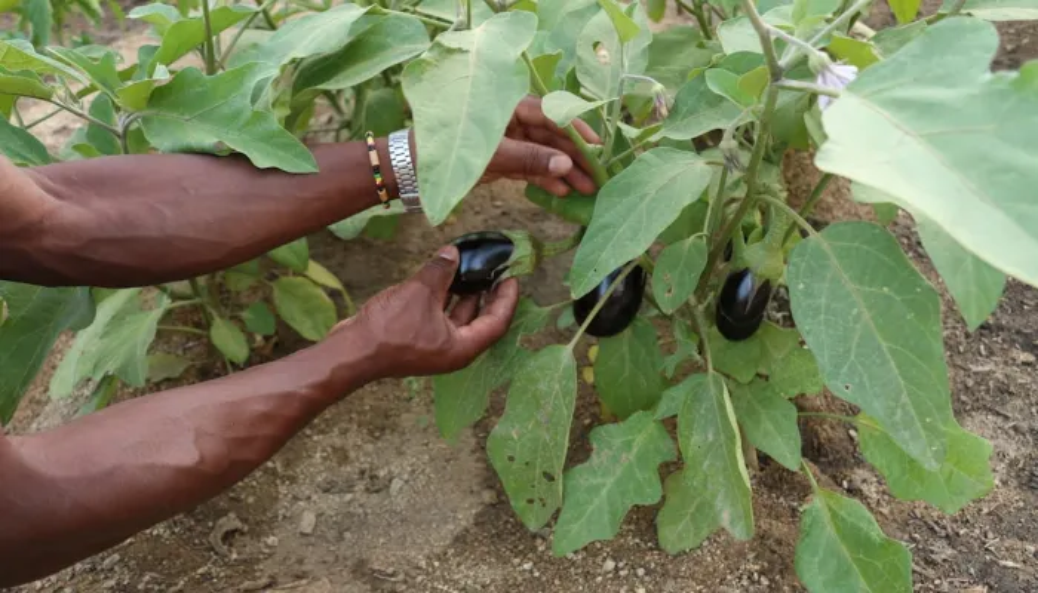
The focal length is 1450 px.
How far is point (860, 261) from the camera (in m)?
1.01
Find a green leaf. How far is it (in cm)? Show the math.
Position in the image: (875, 332)
Edge pixels: (825, 229), (937, 466)
Size in the image = sqrt((937 - 825)**2 + (466 - 229)**2) = 262 px
Actual size ~ 17.8 cm
Distance from the camera = focal length * actual size / size in the image = 1450 * 17.8 / 262 = 98.5 cm
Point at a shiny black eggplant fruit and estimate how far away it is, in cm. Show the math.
Position in the image: (614, 306)
Edge pixels: (584, 331), (644, 276)
Size in the image = sqrt((644 - 584)**2 + (331 - 276)**2) = 81 px
Actual size ~ 6.8 cm
Distance from the camera = focal length * actual size / size in the image = 1450 * 6.8 / 81 = 121.7 cm
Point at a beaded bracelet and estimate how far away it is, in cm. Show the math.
Position in the image: (377, 169)
Edge pixels: (368, 132), (386, 206)
Size in the image = sqrt((386 - 368)**2 + (206 - 132)**2) = 76 px
Actual size ~ 6.1 cm
Distance from the camera = focal length * actual size / size in the image = 1450 * 6.1 / 76 = 116.4 cm
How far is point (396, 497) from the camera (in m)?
1.35
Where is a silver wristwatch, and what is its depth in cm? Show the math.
Position in the image: (405, 169)
Edge pixels: (396, 131), (412, 211)
Size in the image = sqrt((412 - 396)**2 + (211 - 131)**2) = 82 px
Actual size ~ 6.5 cm
Distance from the camera = focal length * actual size / size in the image = 1450 * 6.5 / 82 = 114.9 cm
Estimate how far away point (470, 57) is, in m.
1.00
